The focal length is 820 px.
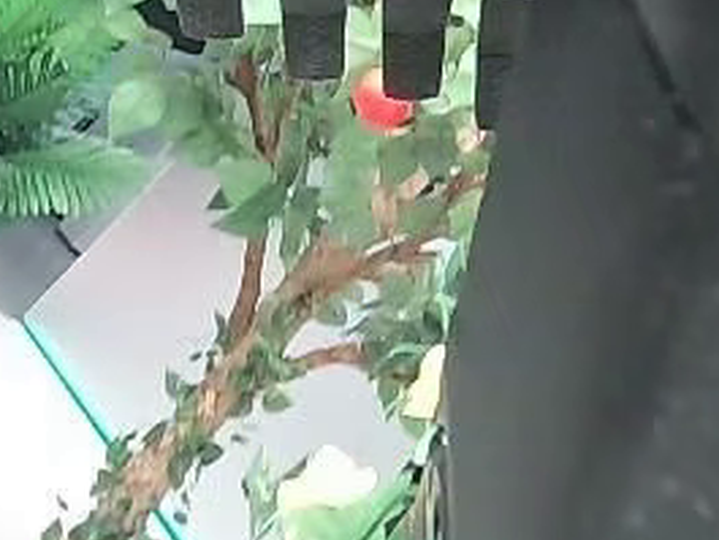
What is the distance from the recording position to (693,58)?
0.180 feet

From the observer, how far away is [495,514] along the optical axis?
0.087 meters

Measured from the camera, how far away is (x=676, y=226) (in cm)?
6.0

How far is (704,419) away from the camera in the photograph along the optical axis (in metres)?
0.066

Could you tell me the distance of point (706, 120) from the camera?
56mm

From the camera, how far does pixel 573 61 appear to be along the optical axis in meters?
0.065

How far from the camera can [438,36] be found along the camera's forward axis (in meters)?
0.146

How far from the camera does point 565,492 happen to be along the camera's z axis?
0.251 ft

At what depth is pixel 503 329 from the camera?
7.9cm
